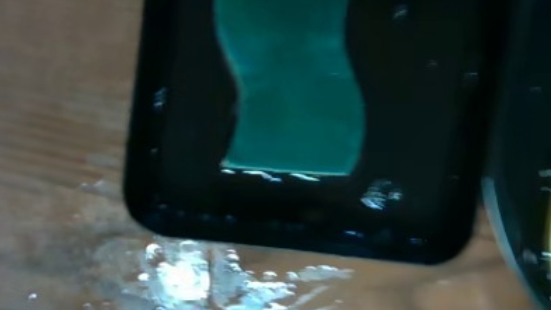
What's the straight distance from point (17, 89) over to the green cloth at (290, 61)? 14.8 centimeters.
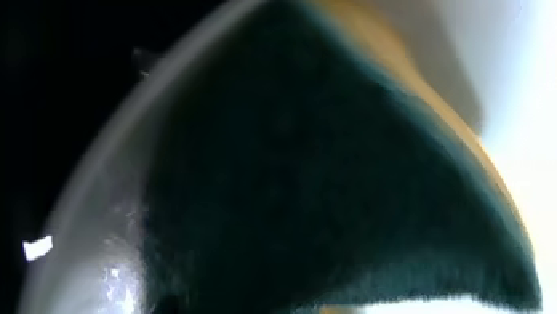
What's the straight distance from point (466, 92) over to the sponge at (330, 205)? 3.7 centimeters.
